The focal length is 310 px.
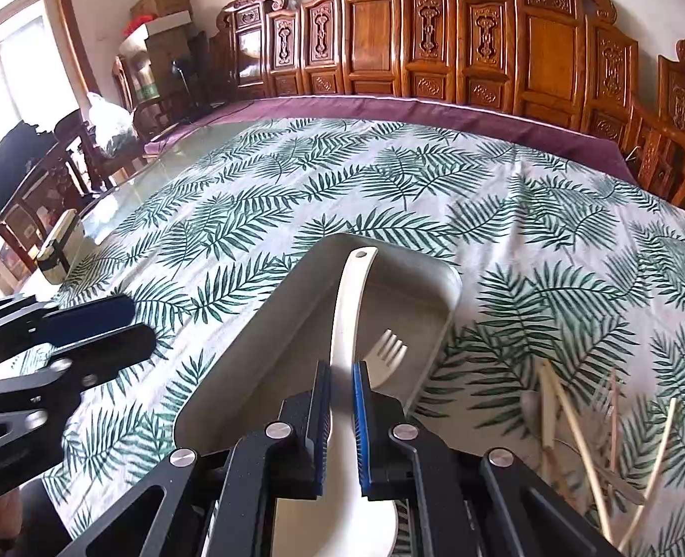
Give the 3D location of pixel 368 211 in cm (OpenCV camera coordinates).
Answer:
(3.1, -8.1, 36.3)

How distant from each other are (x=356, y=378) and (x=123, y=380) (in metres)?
0.275

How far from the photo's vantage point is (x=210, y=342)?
26.5cm

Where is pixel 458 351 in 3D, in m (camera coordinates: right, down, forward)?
(0.091, 0.056, 0.226)

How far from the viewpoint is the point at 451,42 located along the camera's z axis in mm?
847

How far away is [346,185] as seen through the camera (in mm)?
410

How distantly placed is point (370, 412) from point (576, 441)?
0.195m

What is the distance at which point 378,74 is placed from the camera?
106.5 centimetres

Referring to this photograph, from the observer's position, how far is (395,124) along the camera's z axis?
55.2 centimetres

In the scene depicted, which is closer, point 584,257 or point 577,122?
point 584,257

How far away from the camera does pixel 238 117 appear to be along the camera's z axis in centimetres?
117.5

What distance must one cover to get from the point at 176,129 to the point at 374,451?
1.676 meters

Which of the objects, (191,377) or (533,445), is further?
(191,377)

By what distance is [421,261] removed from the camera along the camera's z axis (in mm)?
230

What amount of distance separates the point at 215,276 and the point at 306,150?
305 millimetres

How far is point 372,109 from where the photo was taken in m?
0.959

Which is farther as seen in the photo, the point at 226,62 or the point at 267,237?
the point at 226,62

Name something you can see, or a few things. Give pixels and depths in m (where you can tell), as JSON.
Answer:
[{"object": "white rice spoon", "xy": [351, 308], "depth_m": 0.138}, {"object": "cream fork", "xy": [387, 352], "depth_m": 0.219}, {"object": "small lidded container", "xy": [55, 253]}, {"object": "long cream tray", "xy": [268, 318], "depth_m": 0.222}]
